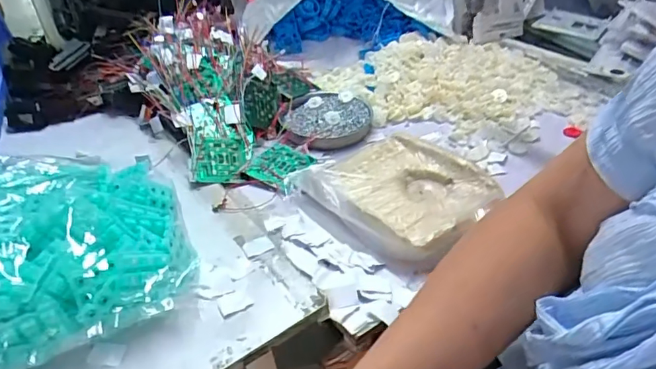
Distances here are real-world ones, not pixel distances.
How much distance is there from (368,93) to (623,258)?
520 millimetres

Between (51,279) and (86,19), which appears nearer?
(51,279)

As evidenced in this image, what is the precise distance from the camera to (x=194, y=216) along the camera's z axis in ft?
1.751

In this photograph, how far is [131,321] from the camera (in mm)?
394

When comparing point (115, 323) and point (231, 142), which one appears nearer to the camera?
point (115, 323)

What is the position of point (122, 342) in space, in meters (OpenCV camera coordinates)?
(-0.175, 0.135, 0.408)

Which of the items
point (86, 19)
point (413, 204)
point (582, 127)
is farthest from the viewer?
point (86, 19)

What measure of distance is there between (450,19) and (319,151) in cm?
42.2

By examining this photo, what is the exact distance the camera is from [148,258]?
16.15 inches

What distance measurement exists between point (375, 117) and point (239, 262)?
332mm

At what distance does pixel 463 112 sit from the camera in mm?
713

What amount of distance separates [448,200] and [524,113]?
10.63 inches

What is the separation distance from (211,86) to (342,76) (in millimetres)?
249

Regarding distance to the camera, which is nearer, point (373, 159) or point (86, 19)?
point (373, 159)

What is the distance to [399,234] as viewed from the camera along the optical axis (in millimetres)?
489

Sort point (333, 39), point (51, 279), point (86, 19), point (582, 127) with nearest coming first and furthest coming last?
point (51, 279), point (582, 127), point (86, 19), point (333, 39)

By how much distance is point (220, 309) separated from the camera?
43.2 cm

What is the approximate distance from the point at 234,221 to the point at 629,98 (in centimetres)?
38.3

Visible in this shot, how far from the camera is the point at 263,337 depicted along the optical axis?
1.332 feet

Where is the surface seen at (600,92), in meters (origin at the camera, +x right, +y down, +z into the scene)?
(0.434, -0.147, 0.764)

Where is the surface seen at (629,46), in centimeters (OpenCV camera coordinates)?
(49.9, -22.8, 79.5)

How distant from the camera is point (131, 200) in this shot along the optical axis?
1.512 ft

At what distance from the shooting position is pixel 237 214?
1.773ft
